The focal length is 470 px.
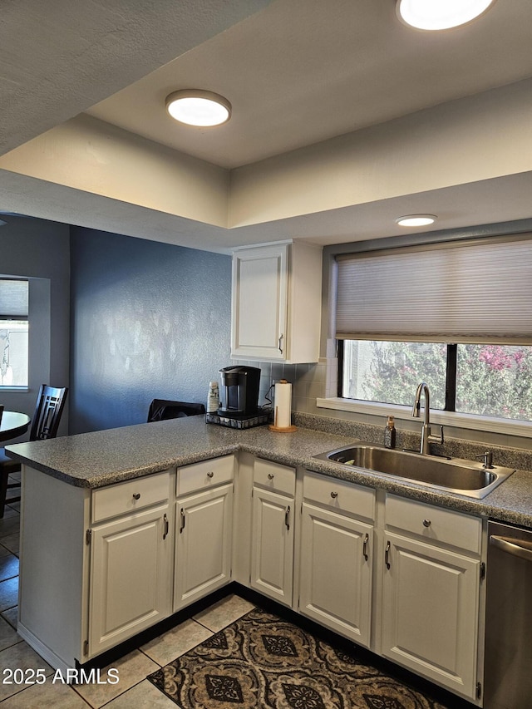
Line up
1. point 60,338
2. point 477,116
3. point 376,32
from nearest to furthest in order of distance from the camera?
point 376,32 → point 477,116 → point 60,338

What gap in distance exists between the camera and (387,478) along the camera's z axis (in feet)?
6.54

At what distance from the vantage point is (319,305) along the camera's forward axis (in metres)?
2.95

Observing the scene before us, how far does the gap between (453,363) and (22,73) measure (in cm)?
223

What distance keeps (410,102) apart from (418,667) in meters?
2.22

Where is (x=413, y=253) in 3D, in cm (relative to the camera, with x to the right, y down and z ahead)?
(81, -56, 258)

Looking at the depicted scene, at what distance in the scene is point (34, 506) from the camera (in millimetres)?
2129

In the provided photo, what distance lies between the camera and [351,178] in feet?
6.50

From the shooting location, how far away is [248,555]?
254 centimetres

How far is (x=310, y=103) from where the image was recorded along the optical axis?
176cm

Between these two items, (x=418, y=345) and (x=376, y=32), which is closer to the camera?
(x=376, y=32)

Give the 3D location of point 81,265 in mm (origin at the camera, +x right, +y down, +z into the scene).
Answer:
(-1984, -959, 5027)

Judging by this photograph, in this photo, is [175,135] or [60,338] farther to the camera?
[60,338]

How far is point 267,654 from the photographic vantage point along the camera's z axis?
2.14 metres

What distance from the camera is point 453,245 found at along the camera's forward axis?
2.41 metres

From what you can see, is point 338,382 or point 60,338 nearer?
point 338,382

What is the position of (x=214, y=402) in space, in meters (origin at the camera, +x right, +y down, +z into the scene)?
(-0.34, 0.32, 3.09)

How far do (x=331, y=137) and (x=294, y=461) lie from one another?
1.49 metres

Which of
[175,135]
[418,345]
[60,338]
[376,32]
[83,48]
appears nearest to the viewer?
[83,48]

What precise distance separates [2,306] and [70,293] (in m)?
0.71

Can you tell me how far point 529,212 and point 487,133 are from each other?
58cm

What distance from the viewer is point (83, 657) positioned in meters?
1.91

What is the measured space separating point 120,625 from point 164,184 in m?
1.99
